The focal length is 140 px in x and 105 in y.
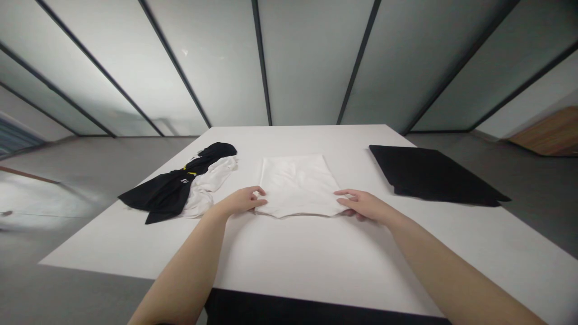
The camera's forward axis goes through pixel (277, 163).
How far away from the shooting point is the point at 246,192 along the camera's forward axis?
1.362 ft

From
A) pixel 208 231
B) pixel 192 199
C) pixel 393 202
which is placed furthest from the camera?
pixel 192 199

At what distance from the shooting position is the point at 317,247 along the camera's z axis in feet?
1.136

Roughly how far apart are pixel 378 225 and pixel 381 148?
0.477 m

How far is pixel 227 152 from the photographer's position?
2.329ft

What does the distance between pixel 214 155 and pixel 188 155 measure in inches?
6.11

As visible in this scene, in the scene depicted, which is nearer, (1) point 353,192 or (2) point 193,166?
(1) point 353,192

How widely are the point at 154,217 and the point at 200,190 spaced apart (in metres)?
0.156

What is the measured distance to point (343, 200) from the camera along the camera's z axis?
1.326 ft

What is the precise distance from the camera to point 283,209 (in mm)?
422

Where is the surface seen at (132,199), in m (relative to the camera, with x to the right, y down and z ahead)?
(-0.522, 0.174, 0.507)

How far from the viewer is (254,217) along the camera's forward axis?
1.361 ft

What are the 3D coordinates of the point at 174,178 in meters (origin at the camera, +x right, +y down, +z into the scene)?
(-0.412, 0.079, 0.568)

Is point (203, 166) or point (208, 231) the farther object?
point (203, 166)

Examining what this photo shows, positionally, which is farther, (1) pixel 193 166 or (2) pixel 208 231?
(1) pixel 193 166

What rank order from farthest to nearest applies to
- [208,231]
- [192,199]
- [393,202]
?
[192,199]
[393,202]
[208,231]

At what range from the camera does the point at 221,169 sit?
1.938 ft

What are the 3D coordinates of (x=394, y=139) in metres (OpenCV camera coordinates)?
(0.624, -0.169, 0.743)

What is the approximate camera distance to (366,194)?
15.19 inches

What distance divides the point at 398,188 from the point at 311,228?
33.6 cm

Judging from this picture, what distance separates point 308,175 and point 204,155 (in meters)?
0.513

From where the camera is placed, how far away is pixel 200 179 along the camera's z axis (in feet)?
1.808

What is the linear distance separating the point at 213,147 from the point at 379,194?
0.766 meters
